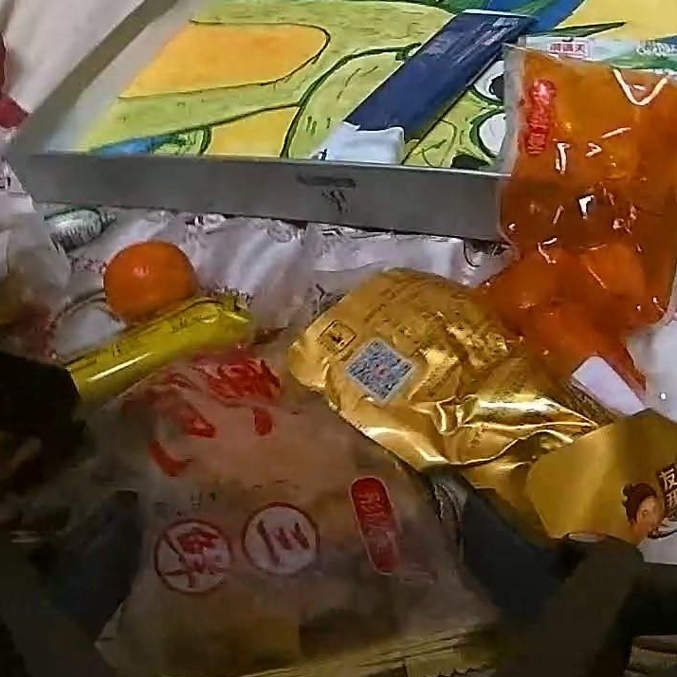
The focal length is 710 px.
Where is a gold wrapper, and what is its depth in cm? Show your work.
Pixel: (417, 363)
Opposite edges: (338, 304), (545, 455)
Span in pixels = √((545 - 338)² + (455 - 304)²) = 256 px
Actual span ≈ 6.4 cm
Distance = focal length × actual span / span in pixels = 710 × 6.4 / 256 = 17.8 cm
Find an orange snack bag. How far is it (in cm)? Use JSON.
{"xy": [612, 150], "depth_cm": 18.5}
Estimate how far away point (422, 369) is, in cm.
17.1
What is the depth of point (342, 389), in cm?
16.9
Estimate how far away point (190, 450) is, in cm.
15.5
